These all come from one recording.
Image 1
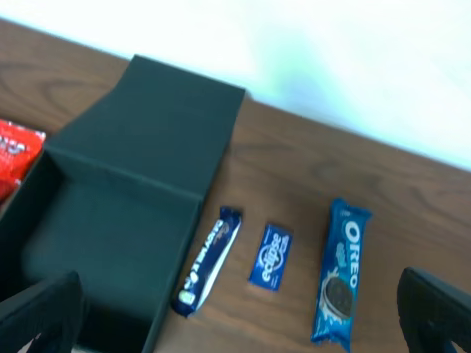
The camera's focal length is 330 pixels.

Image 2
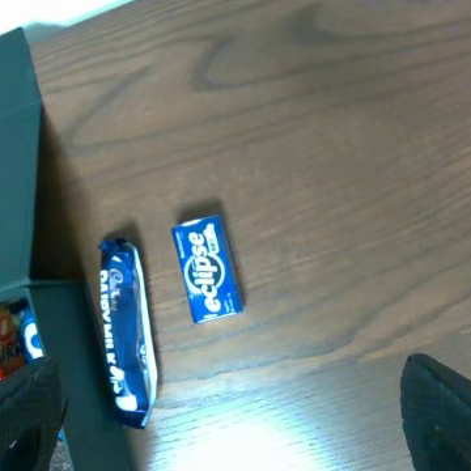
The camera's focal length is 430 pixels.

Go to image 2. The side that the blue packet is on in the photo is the left.
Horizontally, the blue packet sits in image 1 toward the right.
